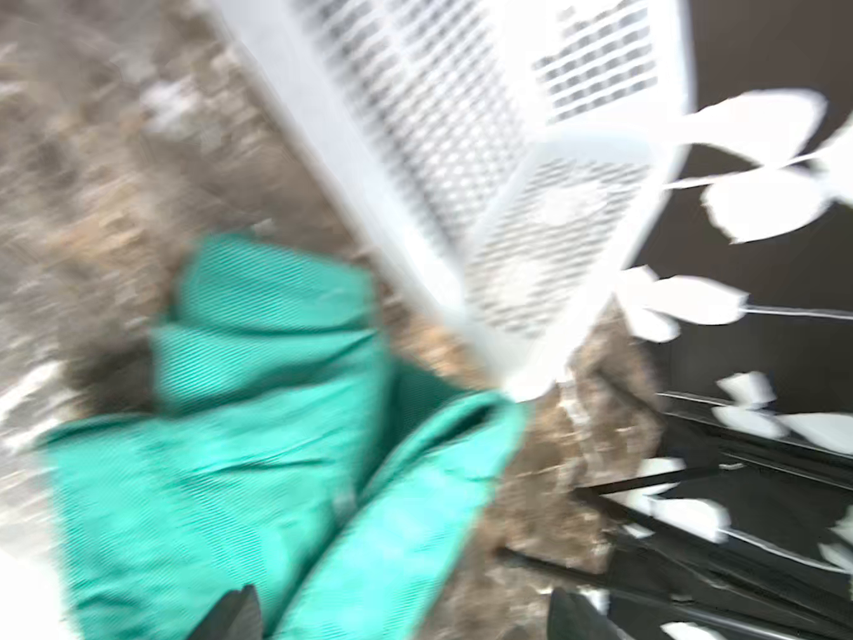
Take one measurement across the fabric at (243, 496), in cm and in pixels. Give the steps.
True size ≈ 17.4 cm
Endpoints: (89, 420), (436, 593)
Size in the image = √((436 − 89)² + (593 − 420)²) = 388 px
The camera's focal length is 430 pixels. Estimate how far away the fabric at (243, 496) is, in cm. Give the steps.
Depth = focal length × true size / size in the image = 430 × 17.4 / 388 = 19.3 cm
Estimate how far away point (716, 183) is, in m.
0.40
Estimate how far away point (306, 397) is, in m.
0.18
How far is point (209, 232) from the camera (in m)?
0.22
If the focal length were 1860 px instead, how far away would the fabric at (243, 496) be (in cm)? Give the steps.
Depth = focal length × true size / size in the image = 1860 × 17.4 / 388 = 83.4 cm
